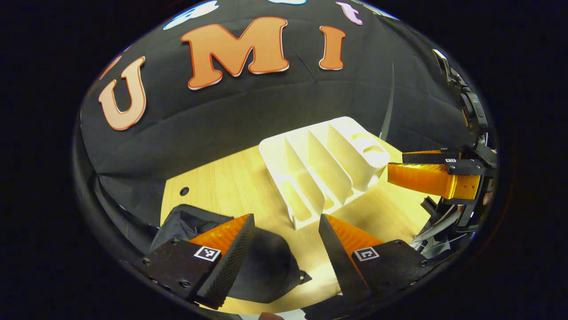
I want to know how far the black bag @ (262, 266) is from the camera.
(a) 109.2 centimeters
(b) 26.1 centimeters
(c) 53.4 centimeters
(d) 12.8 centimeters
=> b
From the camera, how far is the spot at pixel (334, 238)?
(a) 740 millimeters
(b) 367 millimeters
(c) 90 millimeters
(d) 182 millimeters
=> c
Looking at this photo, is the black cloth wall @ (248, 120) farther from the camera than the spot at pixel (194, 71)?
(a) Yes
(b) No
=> a
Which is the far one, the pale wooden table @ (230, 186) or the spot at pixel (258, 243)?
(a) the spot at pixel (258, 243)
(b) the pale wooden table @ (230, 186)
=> b
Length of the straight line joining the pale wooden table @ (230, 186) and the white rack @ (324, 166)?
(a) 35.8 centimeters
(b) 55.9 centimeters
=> a
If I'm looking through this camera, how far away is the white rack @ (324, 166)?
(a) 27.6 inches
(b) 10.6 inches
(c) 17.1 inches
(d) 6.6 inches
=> c
